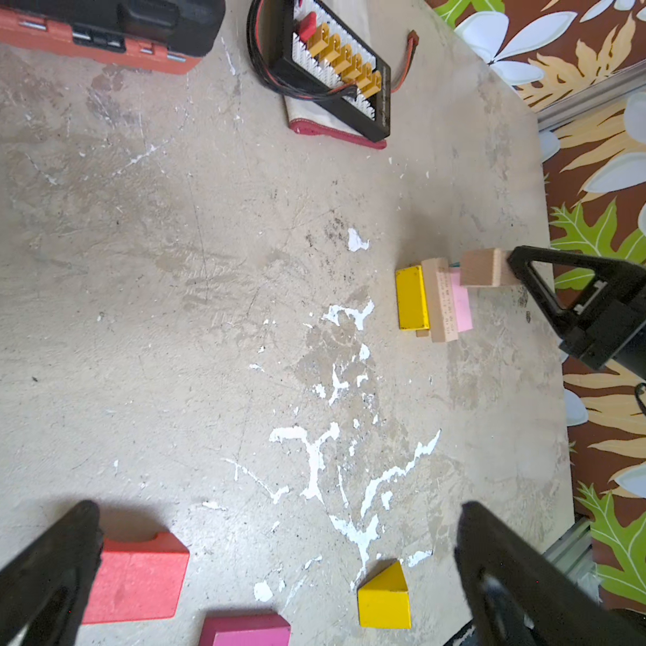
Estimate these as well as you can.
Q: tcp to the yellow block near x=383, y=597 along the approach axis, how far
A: 10.9 centimeters
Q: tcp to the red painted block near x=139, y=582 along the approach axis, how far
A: 4.5 centimeters
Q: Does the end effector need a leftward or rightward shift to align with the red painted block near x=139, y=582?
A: Left
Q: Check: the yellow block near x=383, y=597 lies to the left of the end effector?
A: No
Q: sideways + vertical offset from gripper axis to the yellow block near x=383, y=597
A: 8.9 centimeters to the right; 23.9 centimeters down
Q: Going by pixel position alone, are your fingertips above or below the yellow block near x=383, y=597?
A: Above
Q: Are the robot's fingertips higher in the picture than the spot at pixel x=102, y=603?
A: Yes
